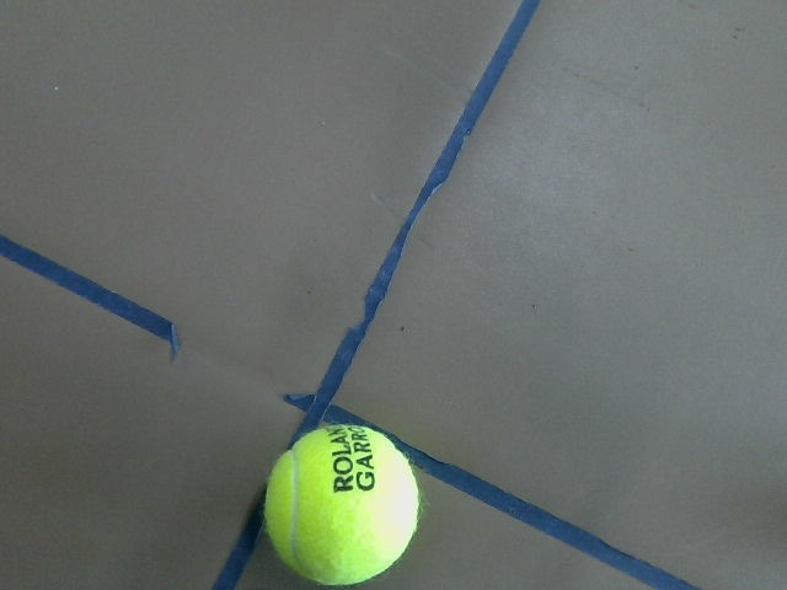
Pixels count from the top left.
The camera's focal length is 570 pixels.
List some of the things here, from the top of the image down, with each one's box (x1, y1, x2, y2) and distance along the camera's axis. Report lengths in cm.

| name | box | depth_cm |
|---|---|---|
| blue tape | [213, 0, 540, 590] | 31.0 |
| blue tape | [0, 235, 180, 356] | 31.1 |
| blue tape | [285, 395, 700, 590] | 29.5 |
| yellow tennis ball | [264, 425, 418, 585] | 23.1 |

